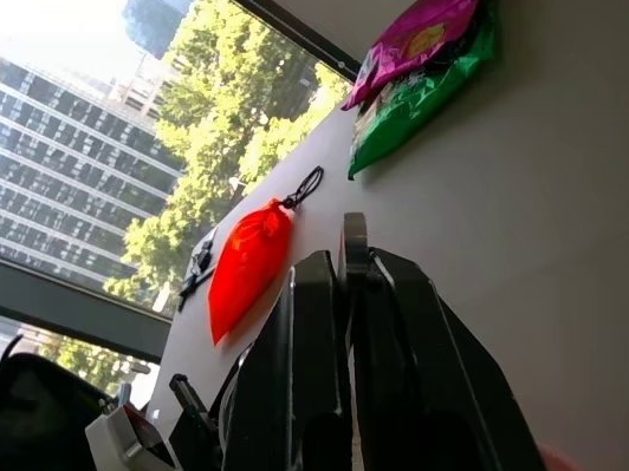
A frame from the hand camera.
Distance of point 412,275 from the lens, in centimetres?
8.1 centimetres

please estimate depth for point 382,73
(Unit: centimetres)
50.5 centimetres

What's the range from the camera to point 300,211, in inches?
25.2 inches

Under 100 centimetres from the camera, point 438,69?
yes

